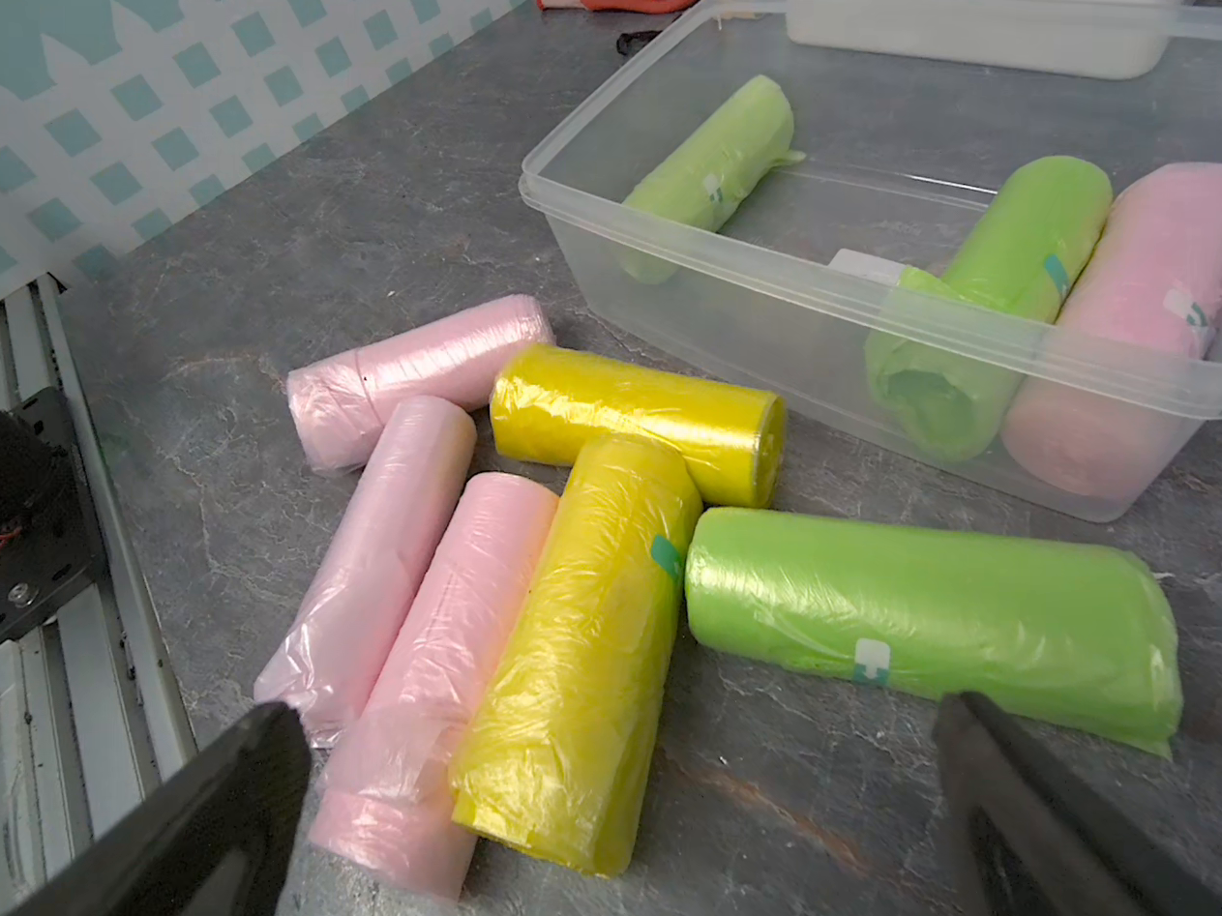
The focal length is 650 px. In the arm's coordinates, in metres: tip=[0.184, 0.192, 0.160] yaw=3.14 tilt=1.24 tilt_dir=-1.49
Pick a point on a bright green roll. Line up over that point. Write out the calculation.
Bright green roll: pixel (928, 611)
Spot straight below the gripper: (731, 913)
Gap right in the picture ≈ 0.074 m
Gap up in the picture ≈ 0.065 m
Picture right, in the arm's axes = (cos(yaw), sin(yaw)) = (cos(3.14), sin(3.14)) = (-1.000, 0.002)
Picture up, in the arm's axes = (-sin(yaw), cos(yaw)) = (-0.002, -1.000)
Move = gap right × picture right + gap up × picture up = 0.074 × (-1.000, 0.002) + 0.065 × (-0.002, -1.000) = (-0.074, -0.065) m
Target = tip + move = (0.184, 0.192) + (-0.074, -0.065) = (0.110, 0.127) m
Distance to move = √((-0.074)² + (-0.065)²) = 0.098 m
Lined up before moving (within 0.02 m)? 0.098 ≥ 0.02, so no
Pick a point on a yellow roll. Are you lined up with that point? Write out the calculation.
Yellow roll: pixel (553, 756)
Spot straight below the gripper: (731, 913)
Gap right in the picture ≈ -0.043 m
Gap up in the picture ≈ 0.030 m
Picture right, in the arm's axes = (cos(yaw), sin(yaw)) = (cos(3.14), sin(3.14)) = (-1.000, 0.002)
Picture up, in the arm's axes = (-sin(yaw), cos(yaw)) = (-0.002, -1.000)
Move = gap right × picture right + gap up × picture up = -0.043 × (-1.000, 0.002) + 0.030 × (-0.002, -1.000) = (0.043, -0.030) m
Target = tip + move = (0.184, 0.192) + (0.043, -0.030) = (0.227, 0.162) m
Distance to move = √(0.043² + (-0.030)²) = 0.052 m
Lined up (within 0.02 m)? 0.052 ≥ 0.02, so no
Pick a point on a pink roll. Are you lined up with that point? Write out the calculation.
Pink roll: pixel (444, 358)
Spot straight below the gripper: (731, 913)
Gap right in the picture ≈ -0.118 m
Gap up in the picture ≈ 0.213 m
Picture right, in the arm's axes = (cos(yaw), sin(yaw)) = (cos(3.14), sin(3.14)) = (-1.000, 0.002)
Picture up, in the arm's axes = (-sin(yaw), cos(yaw)) = (-0.002, -1.000)
Move = gap right × picture right + gap up × picture up = -0.118 × (-1.000, 0.002) + 0.213 × (-0.002, -1.000) = (0.118, -0.213) m
Target = tip + move = (0.184, 0.192) + (0.118, -0.213) = (0.302, -0.021) m
Distance to move = √(0.118² + (-0.213)²) = 0.244 m
Lined up (within 0.02 m)? 0.244 ≥ 0.02, so no
